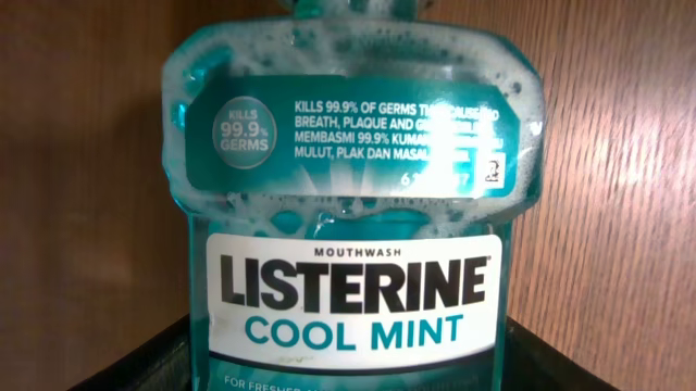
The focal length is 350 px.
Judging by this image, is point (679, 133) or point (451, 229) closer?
point (451, 229)

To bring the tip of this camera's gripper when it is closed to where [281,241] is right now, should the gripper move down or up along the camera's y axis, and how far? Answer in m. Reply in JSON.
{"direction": "up", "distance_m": 0.027}

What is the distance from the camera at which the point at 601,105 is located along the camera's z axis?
0.388 ft

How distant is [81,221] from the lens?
0.406 feet

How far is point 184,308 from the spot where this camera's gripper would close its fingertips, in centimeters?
6.5

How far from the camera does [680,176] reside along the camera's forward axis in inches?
4.71

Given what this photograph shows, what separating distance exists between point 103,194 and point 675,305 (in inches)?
8.07

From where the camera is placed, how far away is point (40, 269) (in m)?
0.125

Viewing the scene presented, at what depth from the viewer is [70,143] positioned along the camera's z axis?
0.122m

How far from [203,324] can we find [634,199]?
0.457 feet

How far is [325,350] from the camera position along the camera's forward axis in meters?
0.061

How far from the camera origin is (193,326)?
69 mm

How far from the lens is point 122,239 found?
12.4 centimetres

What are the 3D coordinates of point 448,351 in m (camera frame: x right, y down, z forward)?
(0.019, 0.028, 0.064)

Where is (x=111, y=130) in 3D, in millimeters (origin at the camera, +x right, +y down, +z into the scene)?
(-81, -22, 121)

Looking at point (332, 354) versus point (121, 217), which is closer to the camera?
point (332, 354)

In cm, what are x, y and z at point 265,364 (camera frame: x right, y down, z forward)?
(-1.4, 3.0, 6.2)

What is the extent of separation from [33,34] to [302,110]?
0.125 metres

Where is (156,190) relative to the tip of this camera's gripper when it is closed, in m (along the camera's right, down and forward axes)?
(-0.066, -0.036, 0.028)

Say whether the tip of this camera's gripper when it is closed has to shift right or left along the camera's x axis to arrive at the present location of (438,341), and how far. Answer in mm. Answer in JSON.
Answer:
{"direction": "right", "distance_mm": 17}

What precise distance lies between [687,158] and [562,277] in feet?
0.190

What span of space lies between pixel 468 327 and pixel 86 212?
13.0 centimetres

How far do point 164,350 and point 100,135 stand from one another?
89mm

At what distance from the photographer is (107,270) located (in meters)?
0.125

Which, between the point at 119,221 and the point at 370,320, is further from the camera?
the point at 119,221
